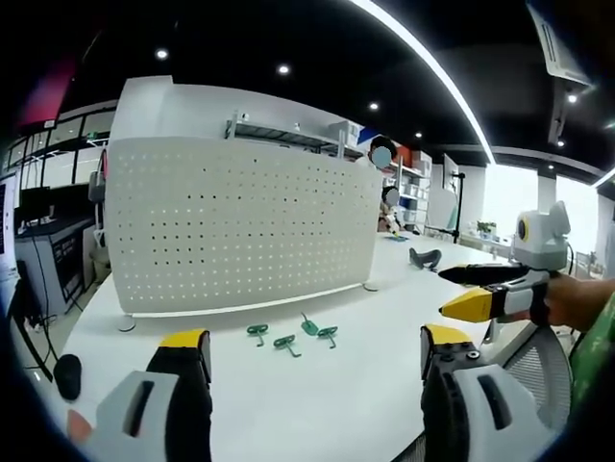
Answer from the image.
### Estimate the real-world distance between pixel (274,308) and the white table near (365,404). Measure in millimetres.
approx. 313 millimetres

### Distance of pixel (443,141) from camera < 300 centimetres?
no

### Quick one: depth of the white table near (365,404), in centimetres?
approx. 20.9 centimetres

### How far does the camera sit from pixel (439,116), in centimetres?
approx. 284.9 centimetres

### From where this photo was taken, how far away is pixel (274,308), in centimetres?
approx. 46.4 centimetres

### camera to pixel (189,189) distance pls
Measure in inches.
approx. 12.9 inches

